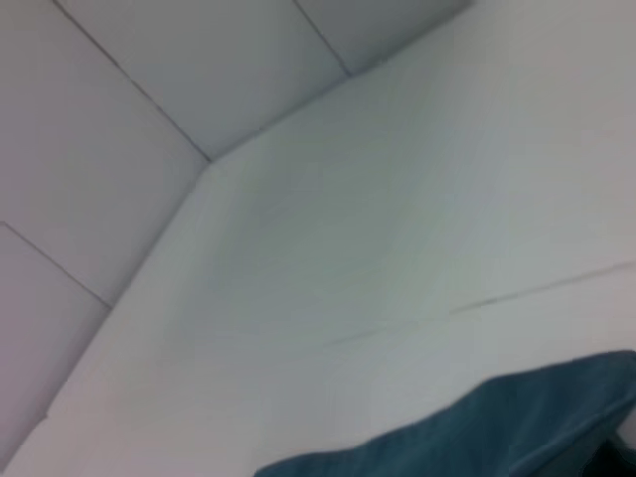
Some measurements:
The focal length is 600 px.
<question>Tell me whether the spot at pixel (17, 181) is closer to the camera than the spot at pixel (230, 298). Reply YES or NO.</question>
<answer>NO</answer>
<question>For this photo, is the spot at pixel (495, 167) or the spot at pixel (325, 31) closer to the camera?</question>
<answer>spot at pixel (495, 167)</answer>
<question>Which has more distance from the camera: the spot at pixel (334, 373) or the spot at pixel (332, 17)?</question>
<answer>spot at pixel (332, 17)</answer>
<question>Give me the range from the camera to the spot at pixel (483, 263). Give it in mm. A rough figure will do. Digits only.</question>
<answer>450</answer>
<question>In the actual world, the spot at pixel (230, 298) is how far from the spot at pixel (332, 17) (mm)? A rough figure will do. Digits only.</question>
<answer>476</answer>
